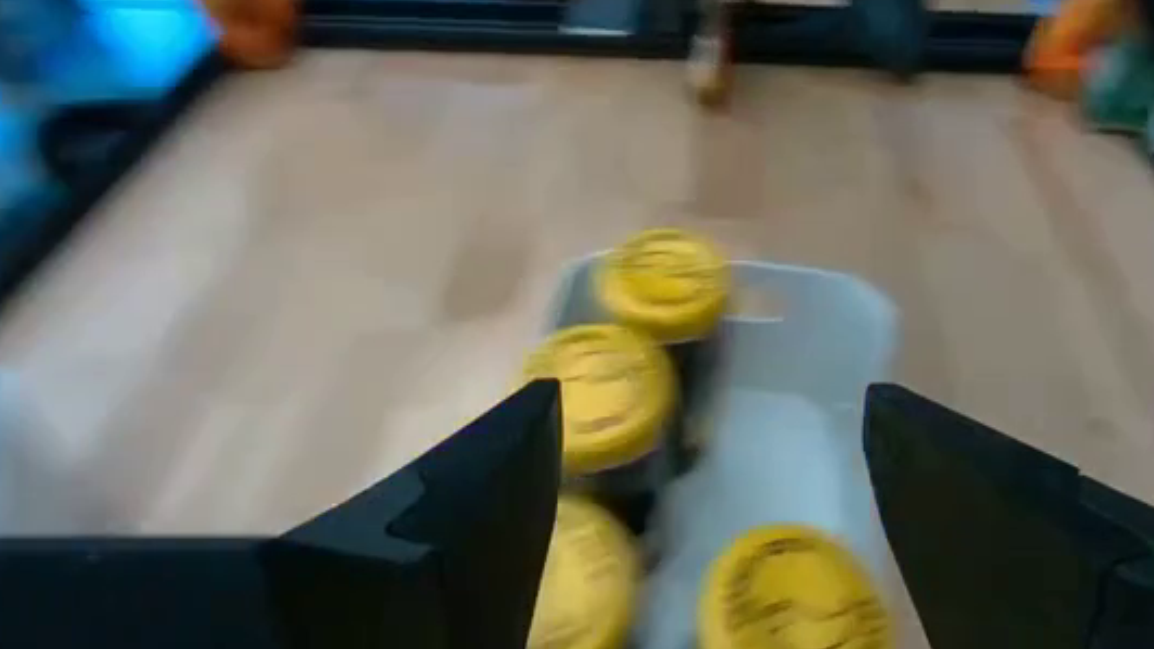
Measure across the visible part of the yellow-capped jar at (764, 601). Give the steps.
Actual span ≈ 4.5 cm
Endpoints: (699, 601), (879, 601)
Span in pixels = 879 - 699 = 180 px
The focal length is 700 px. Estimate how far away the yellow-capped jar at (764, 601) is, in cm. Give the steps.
Distance from the camera = focal length × actual span / span in pixels = 700 × 4.5 / 180 = 17.5 cm
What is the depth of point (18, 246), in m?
0.405
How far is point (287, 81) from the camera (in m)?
0.562
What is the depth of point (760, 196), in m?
0.466
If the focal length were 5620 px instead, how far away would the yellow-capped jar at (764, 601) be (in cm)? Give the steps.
Distance from the camera = focal length × actual span / span in pixels = 5620 × 4.5 / 180 = 140.5 cm
